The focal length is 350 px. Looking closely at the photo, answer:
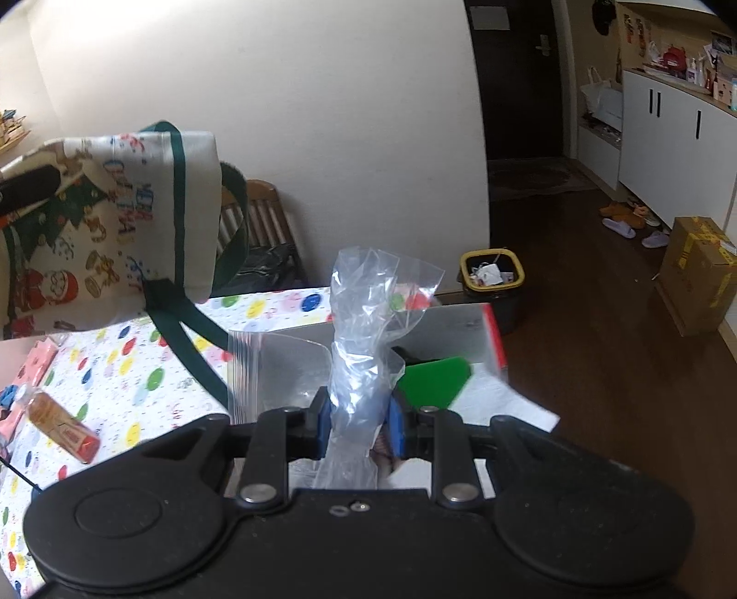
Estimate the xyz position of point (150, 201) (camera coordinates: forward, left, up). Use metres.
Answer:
(0.139, 0.104, 0.055)

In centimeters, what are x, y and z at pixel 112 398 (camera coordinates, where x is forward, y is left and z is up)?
(51.4, 47.7, -16.0)

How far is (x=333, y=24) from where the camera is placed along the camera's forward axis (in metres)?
0.73

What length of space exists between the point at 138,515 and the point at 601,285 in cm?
172.3

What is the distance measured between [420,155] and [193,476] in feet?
3.73

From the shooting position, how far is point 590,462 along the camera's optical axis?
2.42 inches

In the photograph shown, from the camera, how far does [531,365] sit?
114.2cm

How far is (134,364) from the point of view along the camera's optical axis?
567 mm

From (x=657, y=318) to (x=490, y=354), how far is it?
1.39 meters

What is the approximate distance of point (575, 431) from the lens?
0.92 meters

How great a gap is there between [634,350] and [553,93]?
6.768 ft

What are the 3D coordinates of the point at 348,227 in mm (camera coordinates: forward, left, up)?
(1236, 52, 318)

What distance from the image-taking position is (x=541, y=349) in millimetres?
1175

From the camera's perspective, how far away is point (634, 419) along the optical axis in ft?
2.84

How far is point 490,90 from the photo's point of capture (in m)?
1.97

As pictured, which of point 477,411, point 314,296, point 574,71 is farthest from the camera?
point 574,71

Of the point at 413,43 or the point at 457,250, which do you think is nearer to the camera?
the point at 413,43

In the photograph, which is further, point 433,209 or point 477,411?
point 433,209

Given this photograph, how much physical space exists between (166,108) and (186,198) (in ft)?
3.78

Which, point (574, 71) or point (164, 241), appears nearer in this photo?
point (164, 241)

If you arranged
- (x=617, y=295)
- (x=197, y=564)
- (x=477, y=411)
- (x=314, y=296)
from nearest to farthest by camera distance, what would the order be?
(x=197, y=564)
(x=477, y=411)
(x=314, y=296)
(x=617, y=295)

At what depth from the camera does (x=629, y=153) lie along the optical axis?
4.602 ft

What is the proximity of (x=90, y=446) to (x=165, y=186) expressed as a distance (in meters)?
0.55
